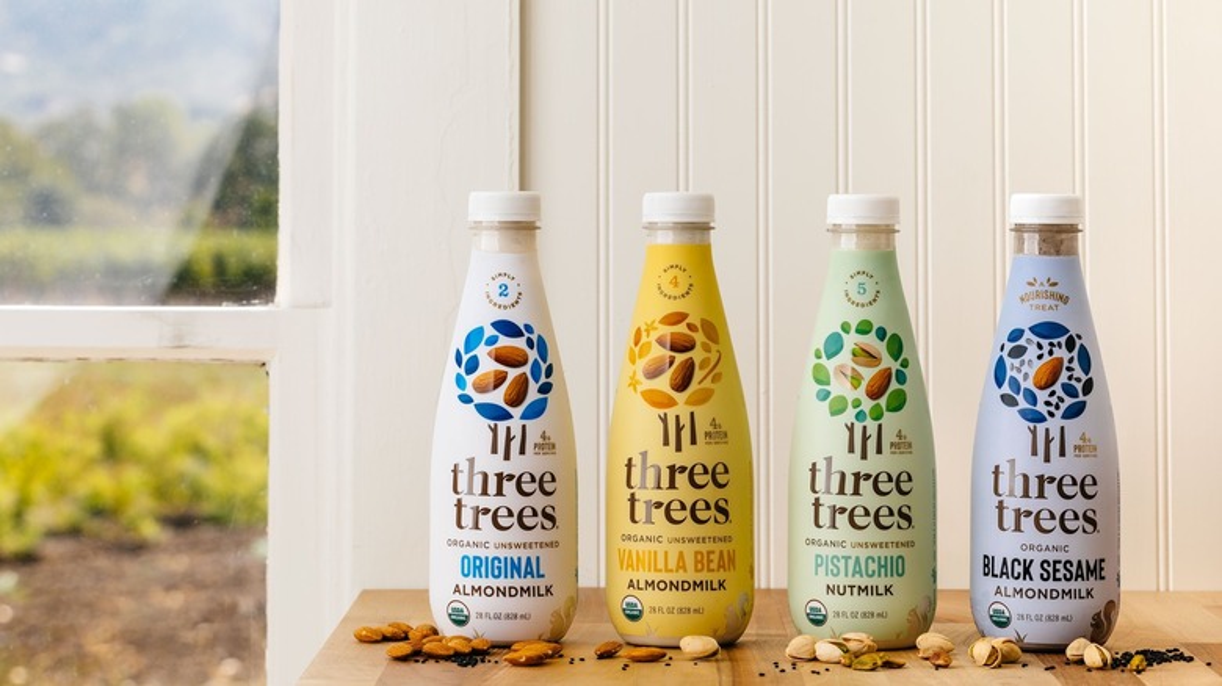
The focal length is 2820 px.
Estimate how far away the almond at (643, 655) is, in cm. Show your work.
Edge pixels: (619, 655), (666, 655)
Physical size ≈ 2.6 cm
Size in the image = 666 - 619 = 47 px
Distance from the camera = focal length × physical size / size in the image = 2820 × 2.6 / 47 = 156.0 cm
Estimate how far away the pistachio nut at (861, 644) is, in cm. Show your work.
Edge pixels: (843, 645), (874, 640)
Physical size ≈ 1.7 cm
Size in the image = √((874 - 843)² + (645 - 640)²) = 31 px
Distance from the camera = focal length × physical size / size in the image = 2820 × 1.7 / 31 = 154.6 cm
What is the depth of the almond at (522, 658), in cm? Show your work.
Edge pixels: (503, 659), (547, 659)
Physical size ≈ 2.4 cm
Size in the image = 547 - 503 = 44 px
Distance from the camera = focal length × physical size / size in the image = 2820 × 2.4 / 44 = 153.8 cm
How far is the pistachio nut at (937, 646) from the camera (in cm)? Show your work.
Edge pixels: (915, 645), (954, 645)
Physical size ≈ 2.1 cm
Size in the image = 954 - 915 = 39 px
Distance from the camera = focal length × physical size / size in the image = 2820 × 2.1 / 39 = 151.8 cm
